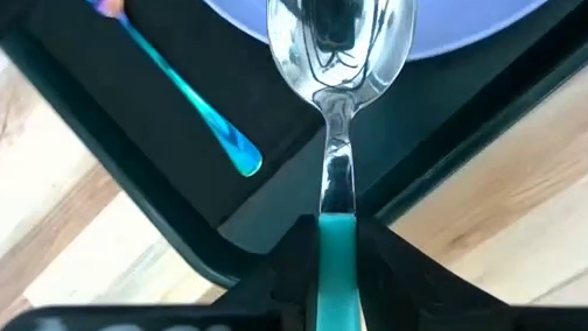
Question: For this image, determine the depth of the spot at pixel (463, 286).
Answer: ~2.6 in

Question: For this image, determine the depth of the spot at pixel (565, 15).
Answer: ~6.7 in

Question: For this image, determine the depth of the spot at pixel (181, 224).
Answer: ~9.0 in

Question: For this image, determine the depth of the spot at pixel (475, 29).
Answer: ~6.3 in

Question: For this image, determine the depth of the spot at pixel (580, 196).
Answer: ~7.1 in

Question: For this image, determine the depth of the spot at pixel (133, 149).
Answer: ~9.6 in

